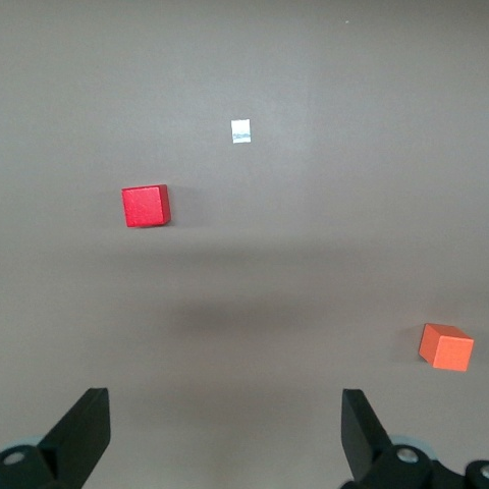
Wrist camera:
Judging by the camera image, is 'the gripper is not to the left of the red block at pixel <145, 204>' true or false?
True.
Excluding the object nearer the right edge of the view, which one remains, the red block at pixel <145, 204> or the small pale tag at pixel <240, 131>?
The red block.
